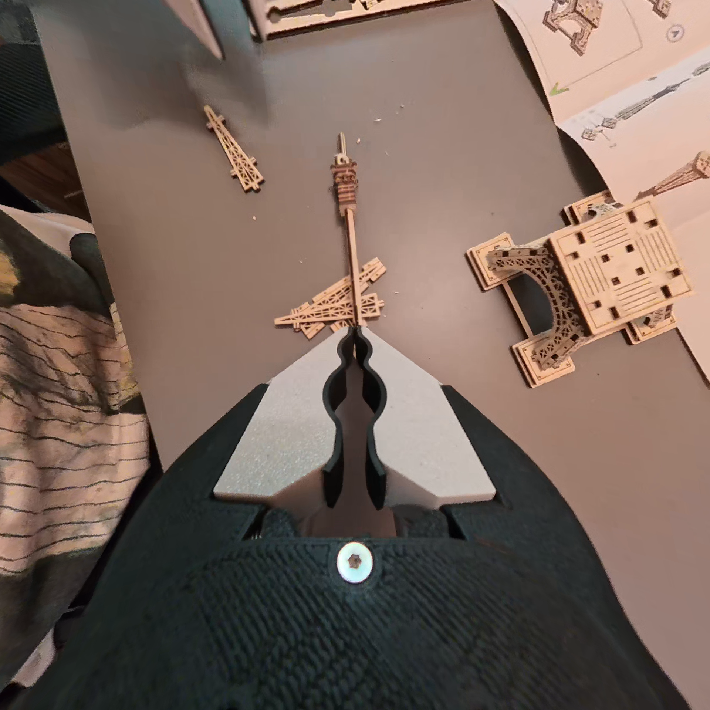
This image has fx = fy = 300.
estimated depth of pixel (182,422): 6.8 in
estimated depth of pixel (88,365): 7.8 in
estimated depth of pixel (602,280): 5.1 in
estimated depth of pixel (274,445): 2.9 in
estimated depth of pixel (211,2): 7.4 in
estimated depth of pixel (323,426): 3.1 in
